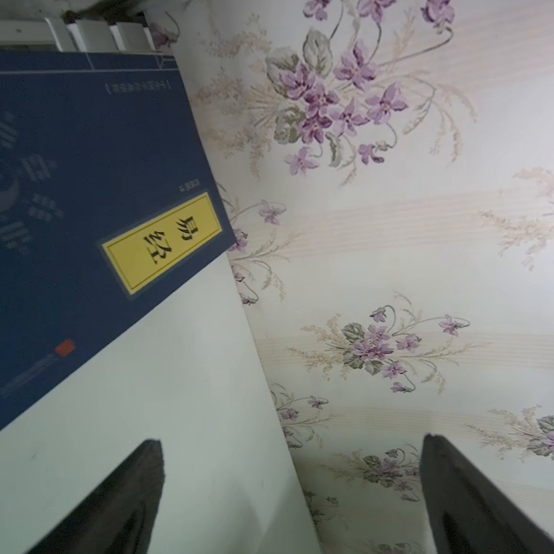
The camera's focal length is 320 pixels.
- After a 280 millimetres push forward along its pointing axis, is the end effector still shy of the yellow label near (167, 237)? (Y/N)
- N
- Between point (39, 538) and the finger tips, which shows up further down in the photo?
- In the photo, point (39, 538) appears further down.
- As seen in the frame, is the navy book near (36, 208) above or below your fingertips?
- In the frame, the navy book near (36, 208) is above the fingertips.
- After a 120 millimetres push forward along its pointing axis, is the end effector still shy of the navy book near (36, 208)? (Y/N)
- N
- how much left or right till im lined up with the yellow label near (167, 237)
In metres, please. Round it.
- About 0.08 metres to the left.
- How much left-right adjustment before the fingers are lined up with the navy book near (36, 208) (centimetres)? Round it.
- Looks like 12 centimetres to the left.
